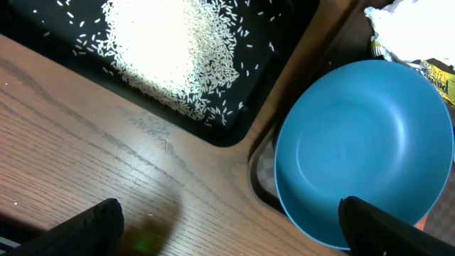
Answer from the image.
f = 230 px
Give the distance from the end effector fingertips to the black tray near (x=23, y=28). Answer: approx. 270 millimetres
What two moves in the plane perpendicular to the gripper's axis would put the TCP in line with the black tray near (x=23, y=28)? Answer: 199 millimetres to the left, then 62 millimetres up
